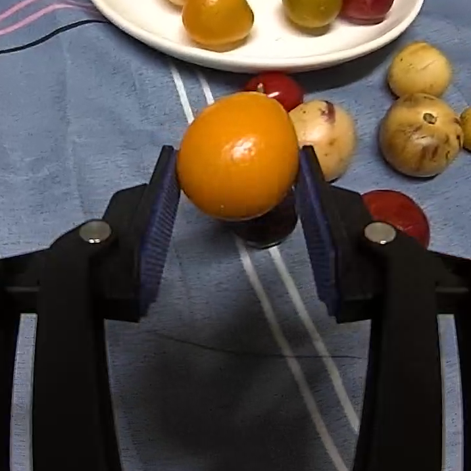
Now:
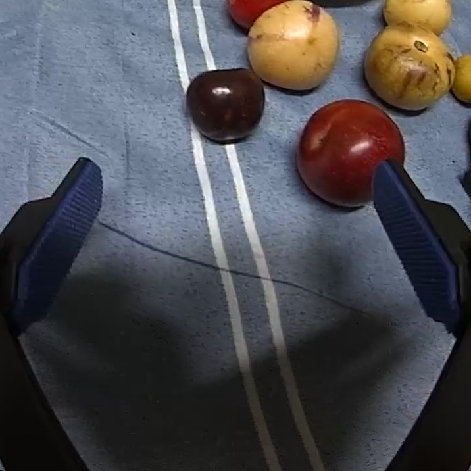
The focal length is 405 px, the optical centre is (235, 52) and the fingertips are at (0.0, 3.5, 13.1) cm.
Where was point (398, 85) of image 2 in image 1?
[414, 160]
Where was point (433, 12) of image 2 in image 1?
[436, 77]
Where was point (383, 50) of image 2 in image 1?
[397, 130]
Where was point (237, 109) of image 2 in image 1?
[276, 218]
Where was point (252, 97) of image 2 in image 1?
[288, 205]
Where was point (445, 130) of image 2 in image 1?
[460, 185]
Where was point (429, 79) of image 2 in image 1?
[441, 150]
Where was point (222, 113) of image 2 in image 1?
[261, 223]
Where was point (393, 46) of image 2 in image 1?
[405, 126]
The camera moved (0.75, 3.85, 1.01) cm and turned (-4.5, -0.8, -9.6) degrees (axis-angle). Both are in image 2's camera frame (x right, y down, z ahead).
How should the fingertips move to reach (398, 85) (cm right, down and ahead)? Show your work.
Match in image 1: (414, 160)
Lens distortion: too large to triangulate
Depth by eye: about 17.3 cm
Right of the camera: about 7.4 cm
Down from the camera: about 1.5 cm
From the fingertips = (right, down, depth) - fingertips = (7.4, 1.5, 17.3) - (0.0, 3.5, 13.1) = (7.4, -2.0, 4.2) cm
Between the fingers? no
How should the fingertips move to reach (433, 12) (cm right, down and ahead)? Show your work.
Match in image 1: (436, 77)
Lens distortion: too large to triangulate
Depth by eye: about 20.1 cm
Right of the camera: about 10.7 cm
Down from the camera: about -2.2 cm
From the fingertips = (right, down, depth) - fingertips = (10.7, -2.2, 20.1) - (0.0, 3.5, 13.1) = (10.7, -5.7, 7.0) cm
Between the fingers? no
